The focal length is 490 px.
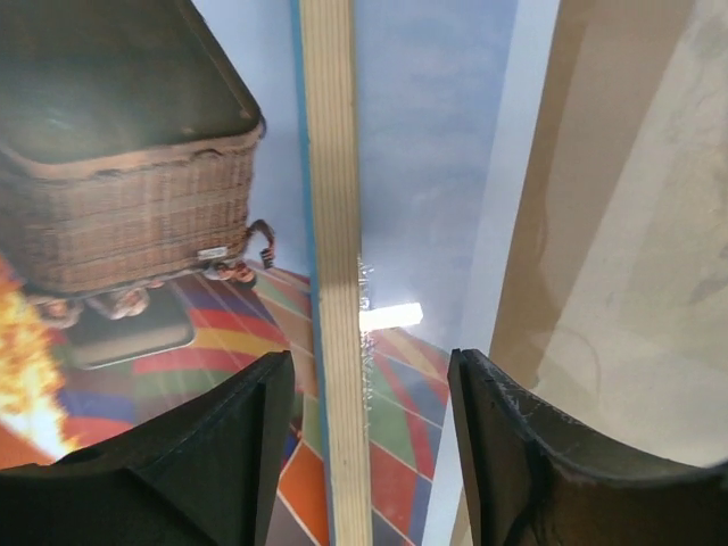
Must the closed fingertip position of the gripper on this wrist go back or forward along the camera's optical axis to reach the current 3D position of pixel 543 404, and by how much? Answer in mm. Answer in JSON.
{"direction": "back", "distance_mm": 51}

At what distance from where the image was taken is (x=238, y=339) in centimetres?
19.3

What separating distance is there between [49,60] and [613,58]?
0.20 meters

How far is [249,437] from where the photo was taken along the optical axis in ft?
0.34

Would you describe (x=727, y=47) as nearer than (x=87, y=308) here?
No

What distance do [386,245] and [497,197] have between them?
1.98 inches

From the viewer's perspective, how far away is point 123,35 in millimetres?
152

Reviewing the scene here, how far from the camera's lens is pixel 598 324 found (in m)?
0.24

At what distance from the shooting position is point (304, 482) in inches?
8.75

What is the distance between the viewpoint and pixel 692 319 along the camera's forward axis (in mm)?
252

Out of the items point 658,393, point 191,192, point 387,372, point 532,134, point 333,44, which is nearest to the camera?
point 333,44

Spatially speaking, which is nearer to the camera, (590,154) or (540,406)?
(540,406)

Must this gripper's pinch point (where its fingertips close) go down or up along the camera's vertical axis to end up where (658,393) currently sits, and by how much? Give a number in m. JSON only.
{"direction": "down", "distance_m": 0.042}

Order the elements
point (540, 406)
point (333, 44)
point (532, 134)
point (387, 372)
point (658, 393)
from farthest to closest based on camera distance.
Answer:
point (658, 393), point (387, 372), point (532, 134), point (333, 44), point (540, 406)

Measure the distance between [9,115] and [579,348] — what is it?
0.806 feet

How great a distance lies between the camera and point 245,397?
104 mm

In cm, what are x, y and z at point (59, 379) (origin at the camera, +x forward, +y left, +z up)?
(18.2, 10.9, -3.8)

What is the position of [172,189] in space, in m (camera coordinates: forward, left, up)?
(0.169, 0.064, 0.028)

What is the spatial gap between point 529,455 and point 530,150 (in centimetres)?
15.0

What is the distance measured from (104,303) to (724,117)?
0.27 metres

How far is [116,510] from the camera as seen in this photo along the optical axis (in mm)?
57

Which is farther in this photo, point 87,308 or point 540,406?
point 87,308

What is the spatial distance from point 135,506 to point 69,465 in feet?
0.04

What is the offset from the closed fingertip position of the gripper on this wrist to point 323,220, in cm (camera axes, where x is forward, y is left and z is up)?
(2.0, 1.7, 4.4)

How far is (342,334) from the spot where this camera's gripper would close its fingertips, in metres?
0.04

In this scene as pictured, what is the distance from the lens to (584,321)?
23.3 cm

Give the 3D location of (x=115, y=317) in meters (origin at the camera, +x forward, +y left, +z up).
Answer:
(0.179, 0.088, -0.016)
